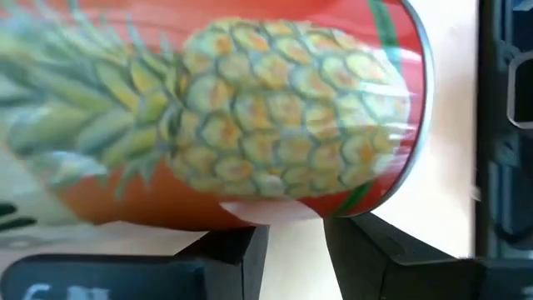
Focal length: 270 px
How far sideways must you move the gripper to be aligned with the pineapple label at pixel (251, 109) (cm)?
Left: 1.4 centimeters.
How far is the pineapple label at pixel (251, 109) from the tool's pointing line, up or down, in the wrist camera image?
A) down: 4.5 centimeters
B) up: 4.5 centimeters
B) up: 4.5 centimeters
